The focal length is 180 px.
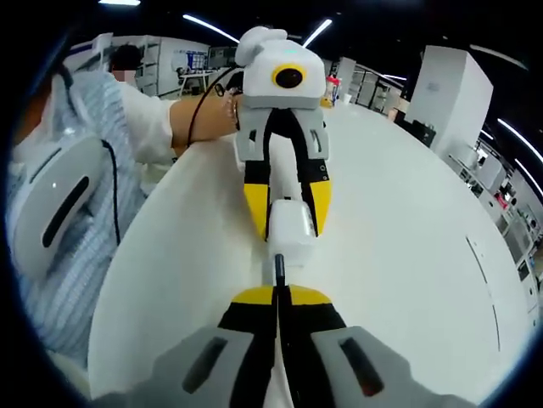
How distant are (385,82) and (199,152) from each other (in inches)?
288.17

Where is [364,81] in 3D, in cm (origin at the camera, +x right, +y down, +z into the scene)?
(302.4, -459.9, 481.6)

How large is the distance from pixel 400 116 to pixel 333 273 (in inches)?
155.07

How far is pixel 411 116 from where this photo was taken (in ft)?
7.528

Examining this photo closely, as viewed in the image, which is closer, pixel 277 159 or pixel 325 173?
pixel 325 173

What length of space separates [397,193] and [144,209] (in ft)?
1.340

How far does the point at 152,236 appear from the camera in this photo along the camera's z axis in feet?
0.483

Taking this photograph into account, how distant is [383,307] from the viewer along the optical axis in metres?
0.133

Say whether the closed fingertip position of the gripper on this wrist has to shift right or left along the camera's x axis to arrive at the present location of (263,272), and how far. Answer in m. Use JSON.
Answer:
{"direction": "left", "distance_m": 0.027}

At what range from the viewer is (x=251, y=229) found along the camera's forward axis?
0.180m

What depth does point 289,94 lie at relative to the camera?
14.4 centimetres

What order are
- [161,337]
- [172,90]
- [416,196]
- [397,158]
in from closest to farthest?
[161,337] < [416,196] < [397,158] < [172,90]

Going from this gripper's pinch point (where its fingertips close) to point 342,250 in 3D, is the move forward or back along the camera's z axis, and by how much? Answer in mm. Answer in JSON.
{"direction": "forward", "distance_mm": 51}

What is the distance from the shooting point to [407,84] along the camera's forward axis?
218.9 centimetres

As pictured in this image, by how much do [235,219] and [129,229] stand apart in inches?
5.02

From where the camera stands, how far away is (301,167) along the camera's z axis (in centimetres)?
16.9

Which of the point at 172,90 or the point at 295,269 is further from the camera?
the point at 172,90

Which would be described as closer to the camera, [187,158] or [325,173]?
[325,173]

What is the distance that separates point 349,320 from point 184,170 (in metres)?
0.277

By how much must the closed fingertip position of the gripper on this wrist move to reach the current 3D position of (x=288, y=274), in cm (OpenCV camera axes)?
(-0.5, 0.4, 2.2)

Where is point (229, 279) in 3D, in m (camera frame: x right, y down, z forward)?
(-0.043, 0.060, 0.137)

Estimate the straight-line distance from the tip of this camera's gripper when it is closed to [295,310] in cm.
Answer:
4.7

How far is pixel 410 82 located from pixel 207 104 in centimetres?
388.3

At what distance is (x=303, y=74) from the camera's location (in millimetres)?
123

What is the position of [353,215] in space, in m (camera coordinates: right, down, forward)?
(0.095, 0.010, 0.223)

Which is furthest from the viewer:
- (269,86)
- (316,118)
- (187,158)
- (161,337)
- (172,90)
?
(172,90)

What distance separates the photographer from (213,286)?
12.9 cm
